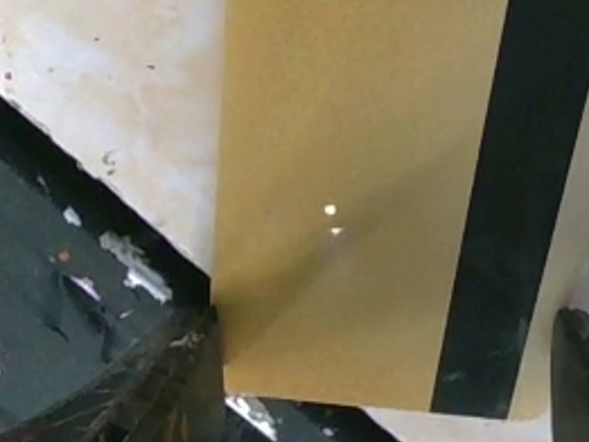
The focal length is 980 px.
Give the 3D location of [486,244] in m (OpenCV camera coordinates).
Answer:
(0.028, 0.003, 0.138)

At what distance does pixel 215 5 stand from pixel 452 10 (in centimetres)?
3.0

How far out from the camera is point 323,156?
5.29 inches

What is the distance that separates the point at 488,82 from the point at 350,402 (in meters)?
0.058

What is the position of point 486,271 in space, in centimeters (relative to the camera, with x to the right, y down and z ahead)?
(2.8, 0.7, 14.1)

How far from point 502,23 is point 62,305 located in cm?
8.0

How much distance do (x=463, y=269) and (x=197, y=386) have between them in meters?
0.043

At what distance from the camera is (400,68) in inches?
4.97

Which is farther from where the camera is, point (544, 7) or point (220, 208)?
point (220, 208)

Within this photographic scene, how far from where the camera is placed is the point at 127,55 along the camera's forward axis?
5.20 inches

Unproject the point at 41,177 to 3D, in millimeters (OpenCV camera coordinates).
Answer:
(-36, -6, 144)

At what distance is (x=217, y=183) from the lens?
0.141 meters

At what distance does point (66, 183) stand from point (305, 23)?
1.74 inches

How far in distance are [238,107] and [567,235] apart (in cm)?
5.0

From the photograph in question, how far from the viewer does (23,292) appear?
154 mm

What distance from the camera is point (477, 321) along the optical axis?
14.5 cm

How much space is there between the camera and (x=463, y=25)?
122mm

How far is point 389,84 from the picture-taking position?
0.419 feet

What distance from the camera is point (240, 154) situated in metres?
0.136
